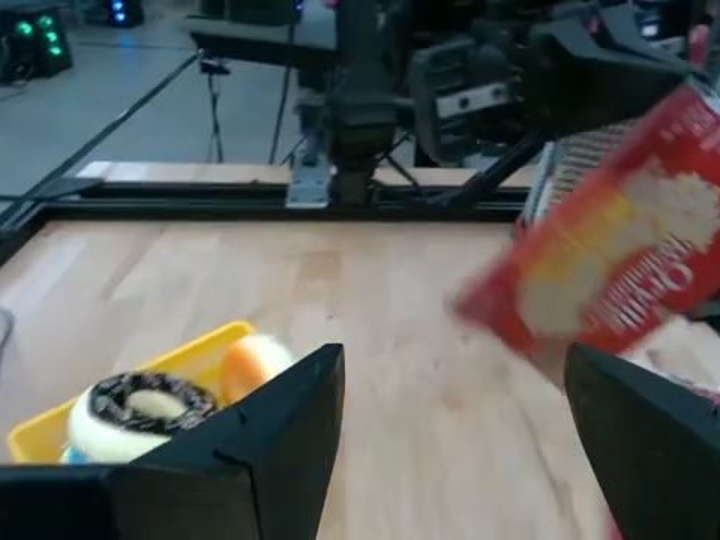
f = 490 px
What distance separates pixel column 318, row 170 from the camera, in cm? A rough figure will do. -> 68 centimeters
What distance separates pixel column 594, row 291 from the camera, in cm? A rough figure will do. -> 22 centimeters
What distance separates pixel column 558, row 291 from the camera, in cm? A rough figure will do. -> 24 centimeters
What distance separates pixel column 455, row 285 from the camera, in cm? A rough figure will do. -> 51 centimeters
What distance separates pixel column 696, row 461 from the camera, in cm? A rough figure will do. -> 6 centimeters
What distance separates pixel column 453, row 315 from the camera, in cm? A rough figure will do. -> 47 centimeters
